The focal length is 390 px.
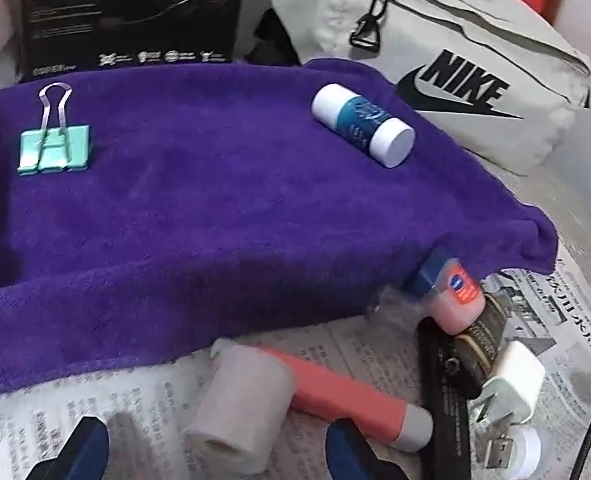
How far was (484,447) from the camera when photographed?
141 millimetres

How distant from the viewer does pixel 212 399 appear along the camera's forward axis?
104mm

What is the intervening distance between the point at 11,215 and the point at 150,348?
11.2cm

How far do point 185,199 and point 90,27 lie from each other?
23.7 centimetres

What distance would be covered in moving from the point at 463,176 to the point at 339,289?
0.175 metres

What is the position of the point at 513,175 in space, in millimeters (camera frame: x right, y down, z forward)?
(258, -87, 406)

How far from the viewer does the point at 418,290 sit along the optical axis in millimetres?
163

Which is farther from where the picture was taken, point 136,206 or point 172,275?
point 136,206

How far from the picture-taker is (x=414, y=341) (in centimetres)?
17.3

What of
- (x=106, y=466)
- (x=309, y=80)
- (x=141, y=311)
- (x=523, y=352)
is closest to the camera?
(x=106, y=466)

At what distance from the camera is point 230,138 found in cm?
25.8

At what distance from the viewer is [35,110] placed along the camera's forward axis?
0.214 meters

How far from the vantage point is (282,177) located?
234 millimetres

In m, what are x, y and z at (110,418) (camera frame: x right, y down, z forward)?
(-0.061, 0.059, 0.110)

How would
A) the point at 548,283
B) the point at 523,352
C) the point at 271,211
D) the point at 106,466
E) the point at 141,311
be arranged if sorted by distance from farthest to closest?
the point at 548,283, the point at 271,211, the point at 523,352, the point at 141,311, the point at 106,466

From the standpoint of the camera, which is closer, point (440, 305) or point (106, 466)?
point (106, 466)

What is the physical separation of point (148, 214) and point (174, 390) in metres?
0.092

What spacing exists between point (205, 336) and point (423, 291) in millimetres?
93

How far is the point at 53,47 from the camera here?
28.2 cm

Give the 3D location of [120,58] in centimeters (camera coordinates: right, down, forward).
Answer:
(-15.6, -18.6, 32.6)

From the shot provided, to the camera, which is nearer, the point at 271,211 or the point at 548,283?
the point at 271,211

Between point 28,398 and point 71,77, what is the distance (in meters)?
0.223

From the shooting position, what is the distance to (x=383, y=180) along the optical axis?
0.877 feet
